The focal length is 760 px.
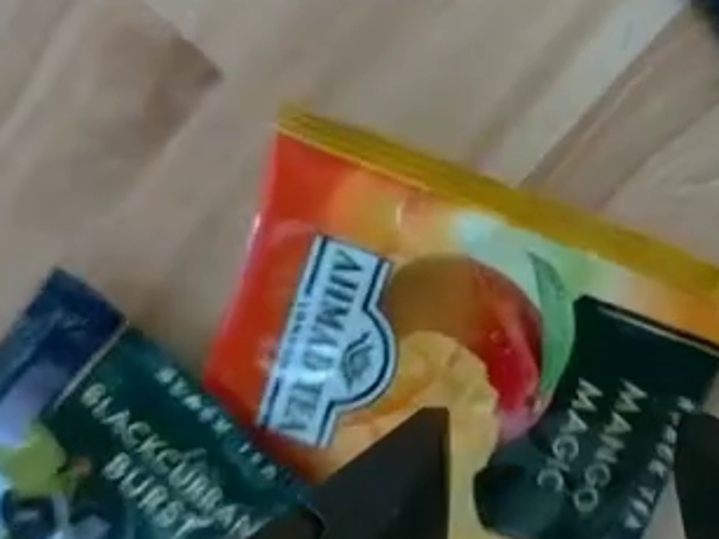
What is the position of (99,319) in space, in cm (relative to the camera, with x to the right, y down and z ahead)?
(-3.8, 0.8, 12.4)

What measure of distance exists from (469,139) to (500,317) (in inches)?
1.05

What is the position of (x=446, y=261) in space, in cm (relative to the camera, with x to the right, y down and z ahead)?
(1.3, -0.1, 11.2)

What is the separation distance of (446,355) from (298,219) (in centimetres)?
3.0

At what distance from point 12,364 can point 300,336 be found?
4.5 cm

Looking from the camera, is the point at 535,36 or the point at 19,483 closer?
the point at 535,36

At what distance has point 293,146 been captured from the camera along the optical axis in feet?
0.378

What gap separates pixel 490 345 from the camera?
112 millimetres

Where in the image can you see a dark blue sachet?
(50, 474)

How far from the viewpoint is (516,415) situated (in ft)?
0.372

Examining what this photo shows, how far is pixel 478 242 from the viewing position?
111 mm

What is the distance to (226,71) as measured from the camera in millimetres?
117

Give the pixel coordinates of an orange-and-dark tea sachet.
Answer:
(455, 397)

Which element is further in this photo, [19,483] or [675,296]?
[19,483]

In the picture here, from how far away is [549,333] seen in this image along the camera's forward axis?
0.111 meters

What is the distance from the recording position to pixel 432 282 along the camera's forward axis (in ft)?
0.369

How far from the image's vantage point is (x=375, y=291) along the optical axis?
4.49 inches

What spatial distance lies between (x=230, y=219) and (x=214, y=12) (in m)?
0.029
